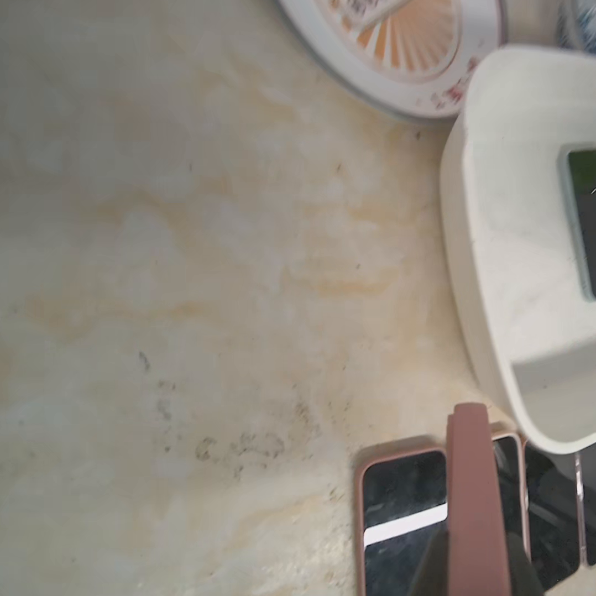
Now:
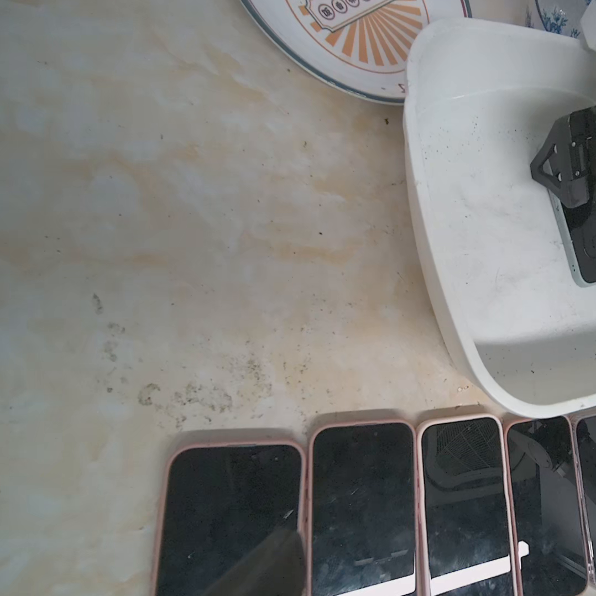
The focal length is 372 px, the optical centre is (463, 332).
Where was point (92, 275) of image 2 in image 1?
[135, 331]
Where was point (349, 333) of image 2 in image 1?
[387, 366]
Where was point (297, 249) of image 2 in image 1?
[337, 284]
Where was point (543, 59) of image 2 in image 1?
[584, 83]
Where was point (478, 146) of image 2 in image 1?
[505, 161]
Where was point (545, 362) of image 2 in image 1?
[555, 377]
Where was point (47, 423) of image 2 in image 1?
[110, 490]
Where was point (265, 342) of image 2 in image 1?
[311, 384]
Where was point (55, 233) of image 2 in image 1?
[90, 288]
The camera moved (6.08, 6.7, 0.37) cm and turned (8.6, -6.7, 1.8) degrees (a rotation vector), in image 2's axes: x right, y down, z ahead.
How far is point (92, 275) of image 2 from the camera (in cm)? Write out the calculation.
Match in image 1: (135, 331)
Lens distortion: small
With the camera's turn undone = (135, 331) rotated by (-8.6, 6.7, -1.8) degrees = (203, 394)
Disparity in y = 394 − 275 = 119 px
Pixels from centre = 394 − 332 = 62 px
Depth = (focal length × move down − pixels from centre × move ahead) ÷ disparity = (372 × 6.7 − 62 × 0.37) ÷ 119 = (2492.4 − 22.94) ÷ 119 = 2469.46 ÷ 119 = 20.8 cm
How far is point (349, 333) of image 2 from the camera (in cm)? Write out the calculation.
Match in image 1: (387, 366)
Lens distortion: small
With the camera's turn undone = (387, 366) rotated by (-8.6, 6.7, -1.8) degrees = (432, 424)
Disparity in y = 424 − 333 = 91 px
Pixels from centre = 424 − 332 = 92 px
Depth = (focal length × move down − pixels from centre × move ahead) ÷ disparity = (372 × 6.7 − 92 × 0.37) ÷ 91 = (2492.4 − 34.04) ÷ 91 = 2458.36 ÷ 91 = 27.0 cm
